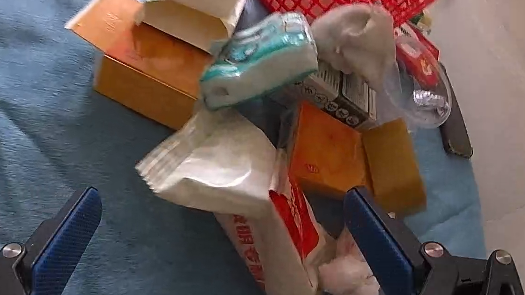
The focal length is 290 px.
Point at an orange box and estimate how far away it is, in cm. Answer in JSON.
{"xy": [148, 71], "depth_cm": 13.7}
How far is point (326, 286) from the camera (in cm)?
11.4
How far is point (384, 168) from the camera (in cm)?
15.7
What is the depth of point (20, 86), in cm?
12.8
